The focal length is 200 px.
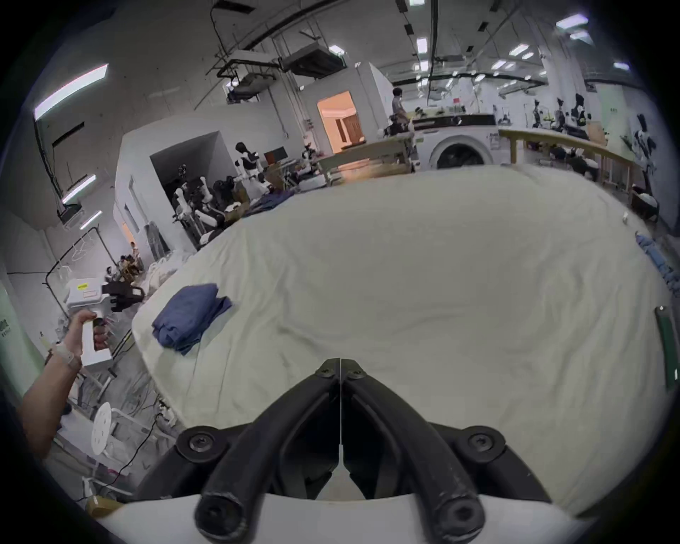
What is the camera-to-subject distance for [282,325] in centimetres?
31.1

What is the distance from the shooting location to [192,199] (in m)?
2.401

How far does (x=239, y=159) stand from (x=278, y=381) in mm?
4044

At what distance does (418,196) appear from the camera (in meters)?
0.589

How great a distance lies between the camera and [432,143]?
1050mm

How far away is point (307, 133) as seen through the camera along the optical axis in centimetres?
523.3

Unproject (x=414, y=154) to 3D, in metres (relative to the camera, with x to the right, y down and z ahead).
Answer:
(0.541, -0.857, 1.245)

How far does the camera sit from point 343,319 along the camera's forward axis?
285 mm

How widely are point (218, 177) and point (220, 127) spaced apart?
54.96 inches

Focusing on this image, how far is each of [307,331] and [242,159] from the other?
399.4cm

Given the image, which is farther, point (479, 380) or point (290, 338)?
point (290, 338)

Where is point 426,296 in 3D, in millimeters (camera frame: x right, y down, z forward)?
(124, 34, 271)

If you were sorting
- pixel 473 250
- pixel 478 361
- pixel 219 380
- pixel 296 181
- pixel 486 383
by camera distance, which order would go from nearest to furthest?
pixel 486 383
pixel 478 361
pixel 219 380
pixel 473 250
pixel 296 181

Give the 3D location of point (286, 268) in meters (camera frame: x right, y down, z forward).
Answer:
(-0.123, -0.009, 0.453)

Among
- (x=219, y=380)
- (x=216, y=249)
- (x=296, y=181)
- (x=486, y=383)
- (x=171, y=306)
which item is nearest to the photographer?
(x=486, y=383)

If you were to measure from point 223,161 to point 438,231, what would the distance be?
18.389 ft

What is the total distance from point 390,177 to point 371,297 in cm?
81.8

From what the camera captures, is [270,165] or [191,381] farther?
[270,165]

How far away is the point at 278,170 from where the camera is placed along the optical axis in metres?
4.190

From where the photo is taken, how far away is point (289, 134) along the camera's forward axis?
510.9cm

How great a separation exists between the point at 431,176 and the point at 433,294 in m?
0.705

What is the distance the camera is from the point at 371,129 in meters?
5.021

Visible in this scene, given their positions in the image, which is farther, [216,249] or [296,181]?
[296,181]
